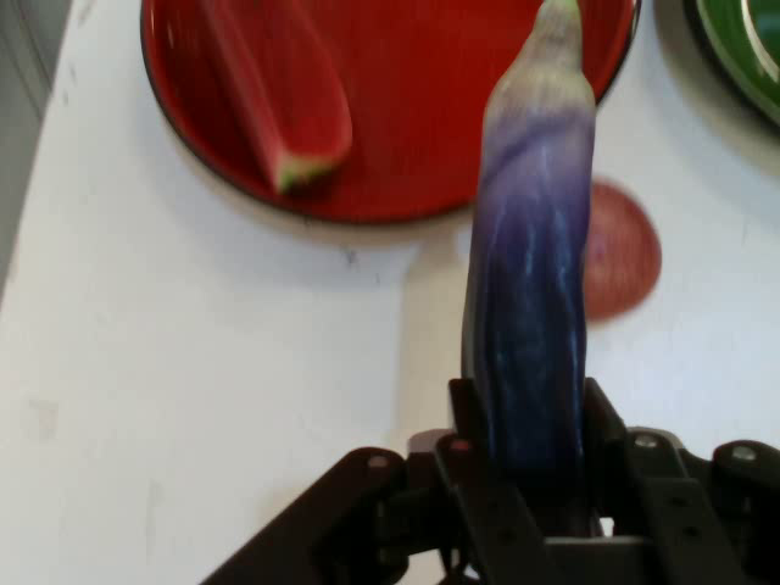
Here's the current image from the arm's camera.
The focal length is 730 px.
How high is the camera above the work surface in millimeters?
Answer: 355 millimetres
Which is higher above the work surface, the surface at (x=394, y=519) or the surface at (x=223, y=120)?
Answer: The surface at (x=394, y=519)
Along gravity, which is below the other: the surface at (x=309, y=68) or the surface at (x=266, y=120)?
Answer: The surface at (x=309, y=68)
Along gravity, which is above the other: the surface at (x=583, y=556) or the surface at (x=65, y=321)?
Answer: The surface at (x=583, y=556)
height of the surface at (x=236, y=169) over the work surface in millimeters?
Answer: 37 millimetres
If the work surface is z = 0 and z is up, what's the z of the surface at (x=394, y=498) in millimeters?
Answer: 224 millimetres
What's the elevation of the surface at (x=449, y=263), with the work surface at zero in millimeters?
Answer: 0 millimetres
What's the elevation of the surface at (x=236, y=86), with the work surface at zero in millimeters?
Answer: 71 millimetres
